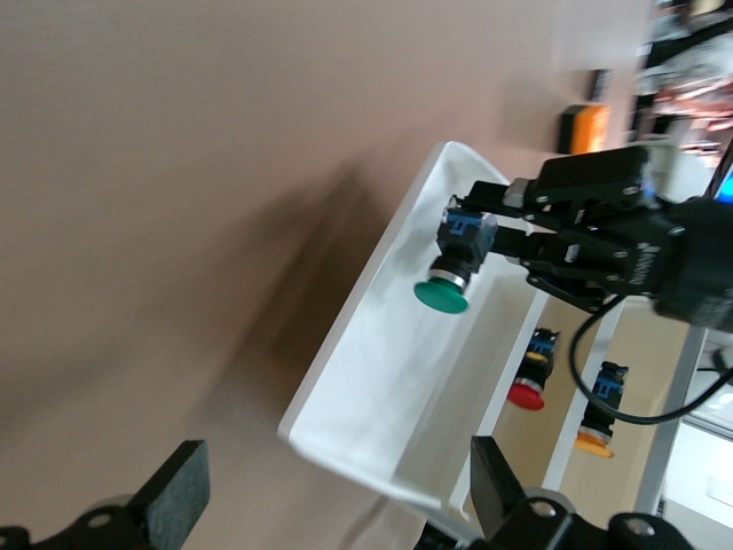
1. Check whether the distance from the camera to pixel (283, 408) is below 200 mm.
No.
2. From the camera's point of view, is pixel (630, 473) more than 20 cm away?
Yes.
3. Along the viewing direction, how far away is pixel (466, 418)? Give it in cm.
Approximately 44.0 cm.
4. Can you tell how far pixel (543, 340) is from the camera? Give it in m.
Approximately 0.436 m.
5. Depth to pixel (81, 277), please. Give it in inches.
Approximately 9.4 in.
